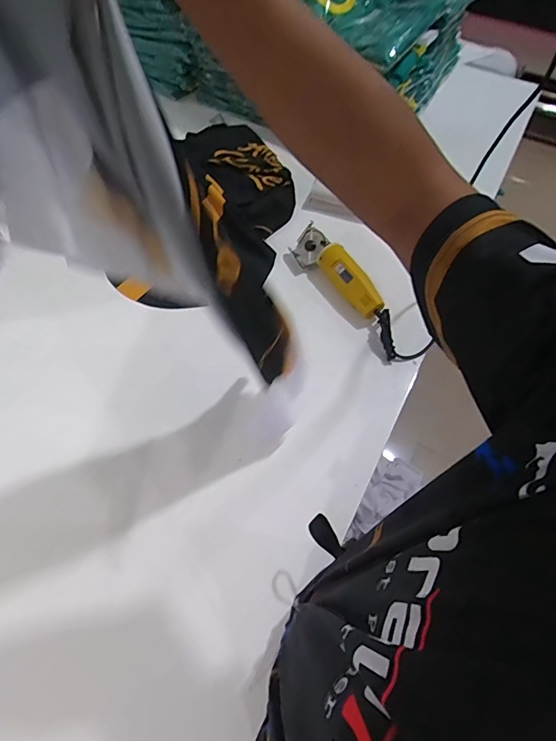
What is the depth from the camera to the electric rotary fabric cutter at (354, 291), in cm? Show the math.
Opposite edges: (300, 234), (418, 358)
Physical size parallel to the image plane ≈ 34.0 cm
Apparent size = sqrt((418 - 300)^2 + (358 - 234)^2) = 171 px
Focal length ≈ 440 px
Distance = focal length * physical size / apparent size = 440 * 34.0 / 171 = 87.5 cm
